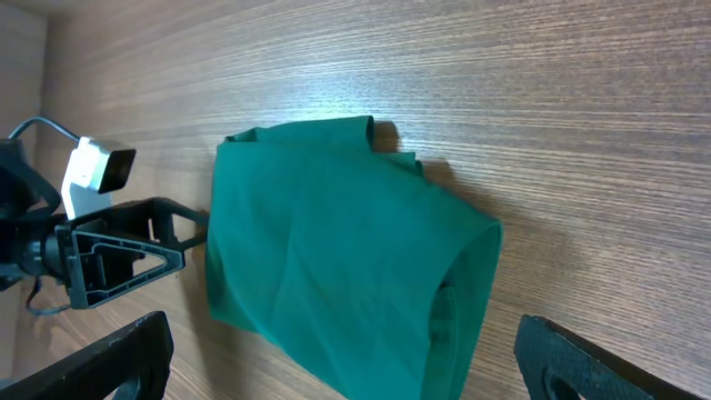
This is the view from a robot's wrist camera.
**Question:** From the fingertips, how far forward (along the gripper axis) is the green cloth at x=353, y=255? Round it.
**Answer:** 11 cm

**Question:** Does the hand's line of travel pass the green cloth at x=353, y=255 at a distance of 2.6 cm or less?
**Answer:** No

